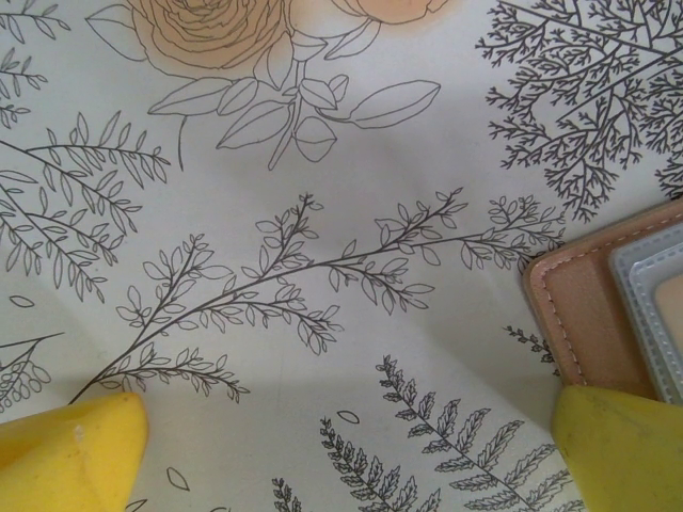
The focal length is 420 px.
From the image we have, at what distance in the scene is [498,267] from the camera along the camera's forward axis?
0.300ft

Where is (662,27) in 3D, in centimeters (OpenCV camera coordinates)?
(6.8, -4.9, 8.8)

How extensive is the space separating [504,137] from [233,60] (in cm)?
6.2

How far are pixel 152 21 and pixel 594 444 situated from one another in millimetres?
129

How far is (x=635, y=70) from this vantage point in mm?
89

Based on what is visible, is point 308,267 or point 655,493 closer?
point 655,493

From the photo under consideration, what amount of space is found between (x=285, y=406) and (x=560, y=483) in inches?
2.55

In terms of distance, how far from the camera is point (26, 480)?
0.201ft

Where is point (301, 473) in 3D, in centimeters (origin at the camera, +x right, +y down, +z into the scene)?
(-1.0, 5.0, 9.5)

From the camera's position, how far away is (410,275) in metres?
0.092

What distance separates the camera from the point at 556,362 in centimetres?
9.2

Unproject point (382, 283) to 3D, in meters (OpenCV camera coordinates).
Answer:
(0.008, 0.006, 0.093)

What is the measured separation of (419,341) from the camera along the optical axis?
0.093 meters

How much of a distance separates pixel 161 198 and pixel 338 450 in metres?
0.070

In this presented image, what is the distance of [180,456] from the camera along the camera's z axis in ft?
0.315

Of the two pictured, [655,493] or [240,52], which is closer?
[655,493]

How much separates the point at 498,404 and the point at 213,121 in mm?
90

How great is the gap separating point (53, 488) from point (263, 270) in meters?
0.052

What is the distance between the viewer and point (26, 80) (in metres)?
0.093

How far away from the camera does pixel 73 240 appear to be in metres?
0.095

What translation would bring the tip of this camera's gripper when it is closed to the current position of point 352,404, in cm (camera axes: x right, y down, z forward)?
(0.0, -0.1, 0.0)

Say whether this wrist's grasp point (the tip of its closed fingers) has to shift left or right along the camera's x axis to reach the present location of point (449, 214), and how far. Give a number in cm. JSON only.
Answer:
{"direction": "right", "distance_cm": 2.1}

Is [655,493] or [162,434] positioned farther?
[162,434]

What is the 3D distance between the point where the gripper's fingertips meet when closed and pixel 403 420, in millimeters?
12
